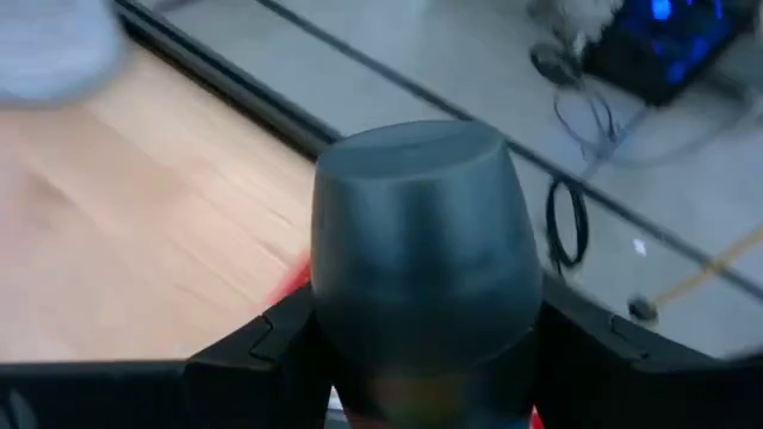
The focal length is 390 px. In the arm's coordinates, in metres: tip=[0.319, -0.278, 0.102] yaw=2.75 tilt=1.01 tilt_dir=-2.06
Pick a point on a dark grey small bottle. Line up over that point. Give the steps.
Dark grey small bottle: pixel (416, 238)
Spot straight below the gripper: (420, 283)
Offset right in the image ≈ -0.011 m
Offset up in the image ≈ -0.013 m (measured in the arm's xy plane; from this camera angle, the point appears above the landing spot)
Image right, in the arm's axes = (cos(yaw), sin(yaw)) = (cos(2.75), sin(2.75)) = (-0.924, 0.382)
Image up, in the arm's axes = (-sin(yaw), cos(yaw)) = (-0.382, -0.924)
Move = offset right × image right + offset up × image up = -0.011 × (-0.924, 0.382) + (-0.013) × (-0.382, -0.924) = (0.015, 0.008) m
Goal = tip + move = (0.319, -0.278) + (0.015, 0.008) = (0.334, -0.270) m
Distance to move = √(0.015² + 0.008²) = 0.017 m
Lined up to begin with (within 0.02 m)? 0.017 < 0.02, so yes
